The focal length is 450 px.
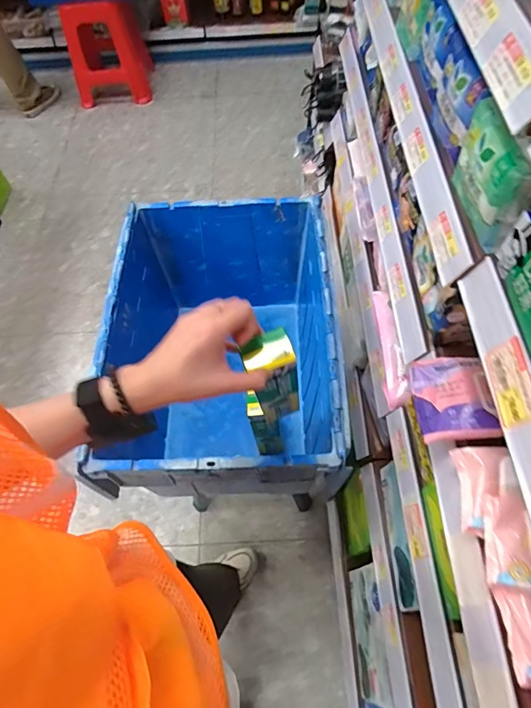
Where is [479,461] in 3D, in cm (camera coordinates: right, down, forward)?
(21.6, 10.9, 45.5)

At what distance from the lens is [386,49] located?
2.233 feet

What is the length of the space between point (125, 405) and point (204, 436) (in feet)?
2.045

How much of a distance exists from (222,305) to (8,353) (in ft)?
5.279

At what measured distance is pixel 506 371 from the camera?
377 millimetres

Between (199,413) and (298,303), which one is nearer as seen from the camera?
(199,413)

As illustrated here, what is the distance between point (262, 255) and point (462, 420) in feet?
2.273

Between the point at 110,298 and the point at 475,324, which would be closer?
the point at 475,324

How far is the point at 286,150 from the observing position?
83.50 inches

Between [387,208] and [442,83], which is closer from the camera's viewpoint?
[442,83]

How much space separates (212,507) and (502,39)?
1296 mm

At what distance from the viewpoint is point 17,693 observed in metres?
0.200

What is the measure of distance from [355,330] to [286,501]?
24.50 inches

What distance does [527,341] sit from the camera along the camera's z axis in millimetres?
364

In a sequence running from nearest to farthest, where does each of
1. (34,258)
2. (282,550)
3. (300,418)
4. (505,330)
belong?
(505,330) → (300,418) → (282,550) → (34,258)

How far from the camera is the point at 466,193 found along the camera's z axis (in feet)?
1.515

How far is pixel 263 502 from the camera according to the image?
1362mm

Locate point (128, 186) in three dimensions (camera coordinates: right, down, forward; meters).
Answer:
(-0.658, -0.809, 2.167)

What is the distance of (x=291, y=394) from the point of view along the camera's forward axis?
0.589 metres

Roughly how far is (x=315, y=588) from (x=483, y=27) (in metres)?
1.263

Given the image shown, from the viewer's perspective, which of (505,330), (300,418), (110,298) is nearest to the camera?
(505,330)

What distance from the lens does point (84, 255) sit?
1972 mm

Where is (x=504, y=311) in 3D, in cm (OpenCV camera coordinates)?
(20.8, -3.7, 39.1)
